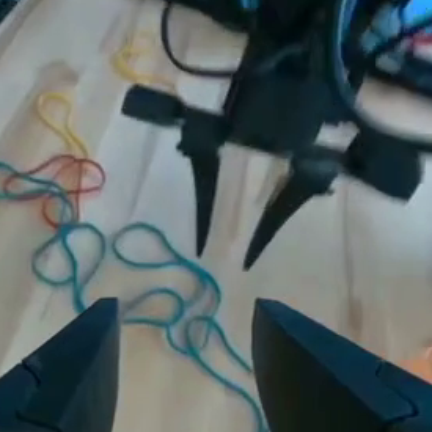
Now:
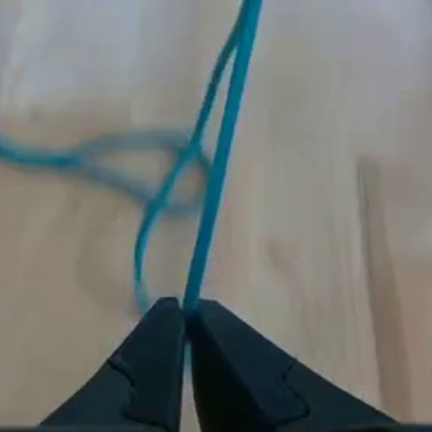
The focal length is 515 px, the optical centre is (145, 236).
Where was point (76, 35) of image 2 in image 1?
[145, 263]
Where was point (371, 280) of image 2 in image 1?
hidden
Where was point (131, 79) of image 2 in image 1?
[169, 289]
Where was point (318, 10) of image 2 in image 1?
[275, 258]
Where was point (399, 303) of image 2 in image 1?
hidden
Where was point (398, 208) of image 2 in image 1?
hidden
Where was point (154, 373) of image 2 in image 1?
on the gripper
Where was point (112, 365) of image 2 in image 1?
on the gripper
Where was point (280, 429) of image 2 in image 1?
on the gripper
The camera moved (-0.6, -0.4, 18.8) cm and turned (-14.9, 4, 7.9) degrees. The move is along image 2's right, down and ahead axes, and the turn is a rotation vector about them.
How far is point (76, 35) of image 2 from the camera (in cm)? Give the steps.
Match in image 1: (145, 263)
Lens distortion: small
Without the rotation = (145, 263) rotated by (14.9, -4, -7.9) degrees = (103, 130)
Parallax in y = 130 - 35 = 95 px
Pixels from centre = 130 - 236 = -106 px
Depth = (focal length · move down - pixels from centre · move ahead) / parallax = (515 · (-0.4) - (-106) · 18.8) / 95 = (-206 - (-1992.8)) / 95 = 1786.8 / 95 = 18.8 cm
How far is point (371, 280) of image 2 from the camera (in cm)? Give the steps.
Match in image 1: hidden, so can't triangulate
Depth by eye ≈ 17.4 cm
